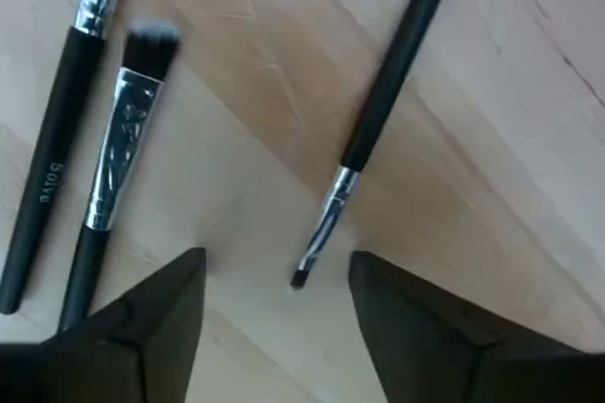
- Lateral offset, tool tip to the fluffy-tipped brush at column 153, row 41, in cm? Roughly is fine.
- 3 cm to the left.
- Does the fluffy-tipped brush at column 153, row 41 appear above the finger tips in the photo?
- Yes.
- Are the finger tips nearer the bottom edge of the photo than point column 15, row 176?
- Yes.
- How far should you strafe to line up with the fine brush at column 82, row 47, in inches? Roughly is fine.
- 2 in to the left, roughly.
